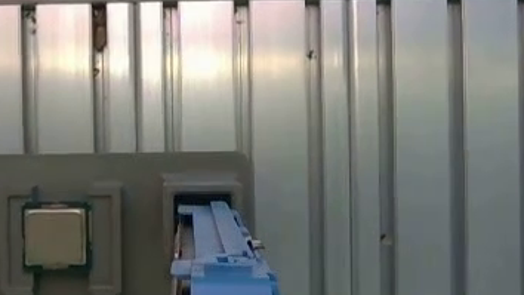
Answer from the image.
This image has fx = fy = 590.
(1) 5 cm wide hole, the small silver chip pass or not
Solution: yes
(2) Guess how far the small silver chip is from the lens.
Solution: roughly 30.9 cm
